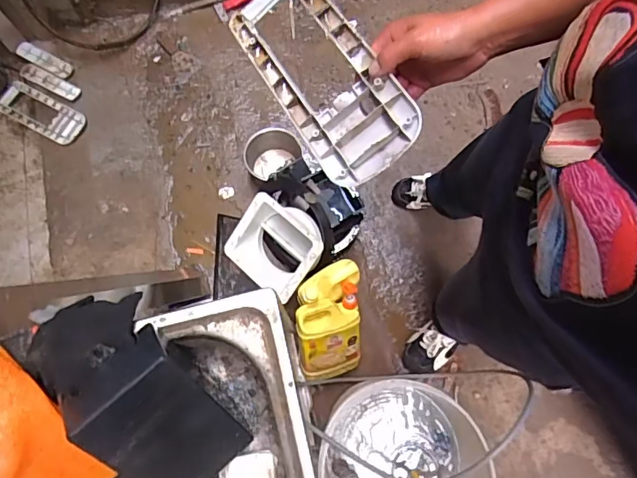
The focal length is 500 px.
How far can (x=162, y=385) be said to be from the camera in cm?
54.0

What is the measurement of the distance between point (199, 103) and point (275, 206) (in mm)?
569

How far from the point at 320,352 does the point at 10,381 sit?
28.88 inches

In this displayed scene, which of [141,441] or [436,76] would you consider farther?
[141,441]

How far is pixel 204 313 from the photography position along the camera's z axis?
59.9 centimetres

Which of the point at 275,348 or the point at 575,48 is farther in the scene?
the point at 275,348

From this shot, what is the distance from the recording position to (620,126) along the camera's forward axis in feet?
0.85

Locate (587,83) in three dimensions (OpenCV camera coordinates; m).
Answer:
(0.153, -0.089, 0.275)

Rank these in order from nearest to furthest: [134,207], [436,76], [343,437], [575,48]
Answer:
[575,48], [436,76], [343,437], [134,207]

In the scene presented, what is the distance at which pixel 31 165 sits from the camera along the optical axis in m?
1.59

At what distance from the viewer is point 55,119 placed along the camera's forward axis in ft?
4.78

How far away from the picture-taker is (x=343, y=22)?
1.609 ft

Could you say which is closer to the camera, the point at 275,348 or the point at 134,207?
the point at 275,348

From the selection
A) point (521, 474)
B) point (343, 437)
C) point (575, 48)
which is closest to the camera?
point (575, 48)

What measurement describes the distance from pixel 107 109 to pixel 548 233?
4.870 feet

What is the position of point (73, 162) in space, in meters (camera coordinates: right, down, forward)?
(-0.707, -0.225, 1.414)

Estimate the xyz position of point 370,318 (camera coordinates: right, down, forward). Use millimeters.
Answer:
(136, 203, 1327)

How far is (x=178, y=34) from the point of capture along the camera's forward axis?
163.9 centimetres

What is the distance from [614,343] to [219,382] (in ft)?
1.87

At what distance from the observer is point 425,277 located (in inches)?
52.57

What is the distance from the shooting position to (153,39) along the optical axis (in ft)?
5.31

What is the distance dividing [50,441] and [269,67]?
0.48 m

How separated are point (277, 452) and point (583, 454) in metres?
0.92
